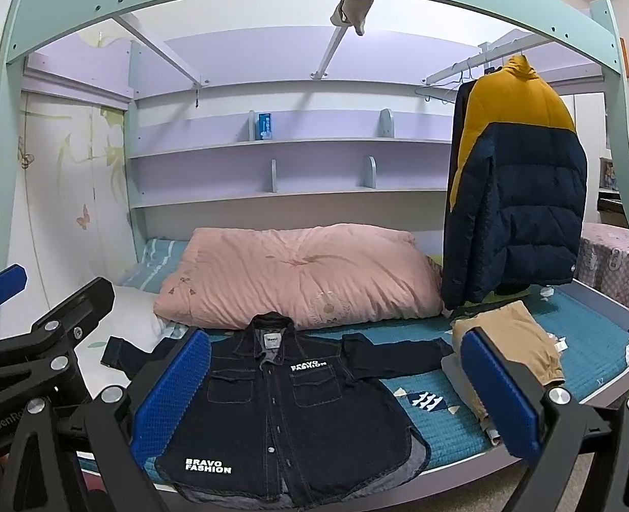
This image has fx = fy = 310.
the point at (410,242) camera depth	134 cm
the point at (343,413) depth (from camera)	66 cm
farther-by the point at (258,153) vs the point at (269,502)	95 cm
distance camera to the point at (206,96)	134 cm
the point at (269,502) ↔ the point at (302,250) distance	87 cm
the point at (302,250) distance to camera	117 cm
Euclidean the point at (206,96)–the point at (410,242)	121 cm
